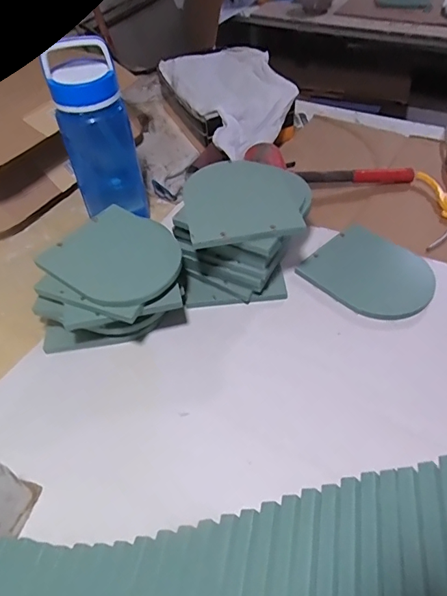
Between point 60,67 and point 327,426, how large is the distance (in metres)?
0.578

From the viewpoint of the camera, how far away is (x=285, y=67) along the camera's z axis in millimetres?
1904

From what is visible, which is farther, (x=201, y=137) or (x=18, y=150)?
(x=201, y=137)

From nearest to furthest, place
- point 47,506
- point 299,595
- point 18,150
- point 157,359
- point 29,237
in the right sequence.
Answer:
point 299,595, point 47,506, point 157,359, point 18,150, point 29,237

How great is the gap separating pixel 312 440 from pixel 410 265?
0.976ft

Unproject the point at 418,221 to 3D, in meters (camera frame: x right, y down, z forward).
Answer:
(0.342, -0.134, 0.775)

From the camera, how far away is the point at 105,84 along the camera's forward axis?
1.983 feet

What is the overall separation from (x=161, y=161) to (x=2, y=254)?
0.389 m

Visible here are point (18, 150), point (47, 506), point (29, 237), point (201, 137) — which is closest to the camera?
point (47, 506)

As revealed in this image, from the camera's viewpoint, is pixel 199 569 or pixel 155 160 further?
pixel 155 160

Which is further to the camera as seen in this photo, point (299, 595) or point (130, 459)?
point (130, 459)

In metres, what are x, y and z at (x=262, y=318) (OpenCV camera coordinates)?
(0.054, 0.028, 0.614)

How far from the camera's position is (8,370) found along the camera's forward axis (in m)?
0.588

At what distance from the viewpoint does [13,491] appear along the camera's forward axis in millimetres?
431

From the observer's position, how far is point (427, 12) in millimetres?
1604

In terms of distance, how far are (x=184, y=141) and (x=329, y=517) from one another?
88.4 centimetres

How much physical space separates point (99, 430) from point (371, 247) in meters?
0.459

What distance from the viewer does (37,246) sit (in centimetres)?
76.2

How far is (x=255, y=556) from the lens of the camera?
1.039 feet

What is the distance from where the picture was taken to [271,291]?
0.641m

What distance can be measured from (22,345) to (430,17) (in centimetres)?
170.4

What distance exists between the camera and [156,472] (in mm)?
479

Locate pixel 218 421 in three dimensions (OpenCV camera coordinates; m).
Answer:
(-0.006, 0.144, 0.517)
